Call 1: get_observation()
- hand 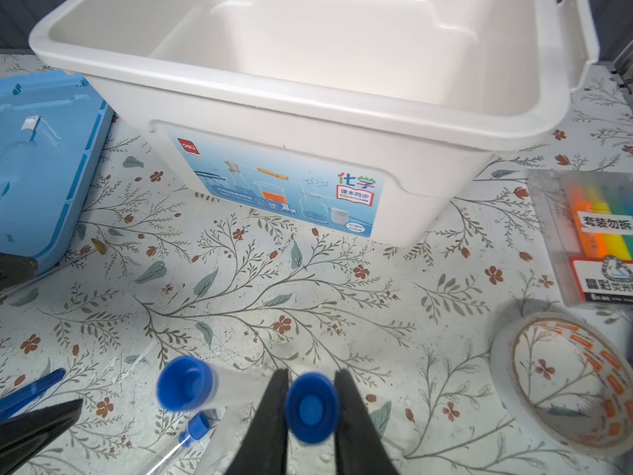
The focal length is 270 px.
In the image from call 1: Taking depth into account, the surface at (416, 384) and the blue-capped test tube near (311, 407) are 7.5 inches apart.
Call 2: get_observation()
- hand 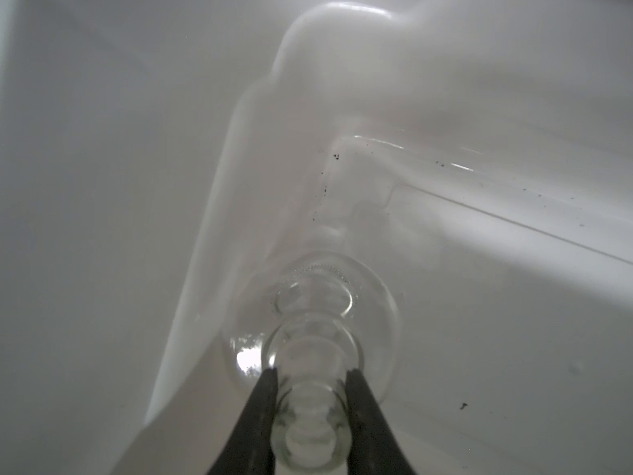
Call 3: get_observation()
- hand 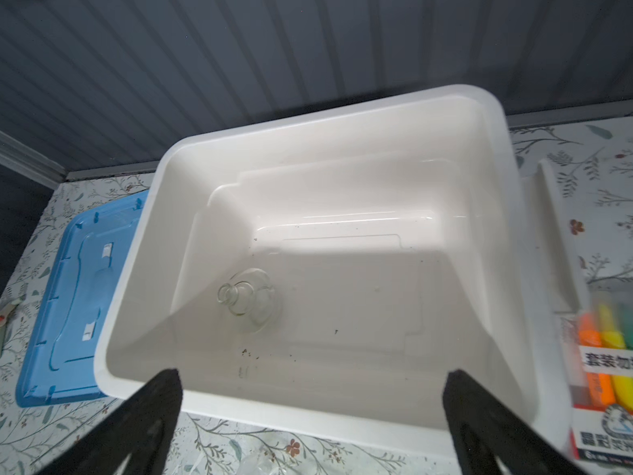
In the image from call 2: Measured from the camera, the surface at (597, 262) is 6.7 inches away.
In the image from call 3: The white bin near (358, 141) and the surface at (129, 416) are 10.0 inches apart.
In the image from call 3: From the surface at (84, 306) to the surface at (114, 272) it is 2.9 inches.
